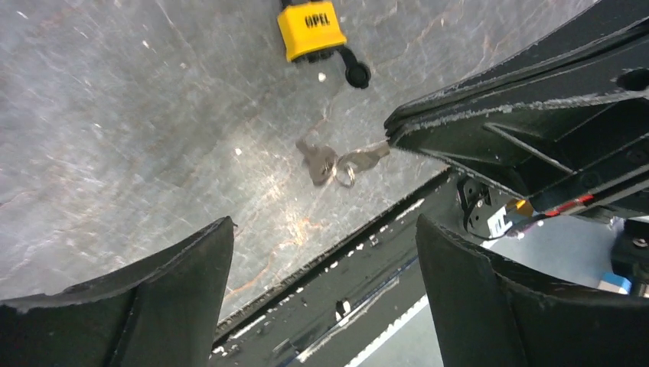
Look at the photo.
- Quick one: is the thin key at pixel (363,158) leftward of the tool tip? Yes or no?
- No
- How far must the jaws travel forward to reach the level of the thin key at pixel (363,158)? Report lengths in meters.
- Something like 0.147 m.
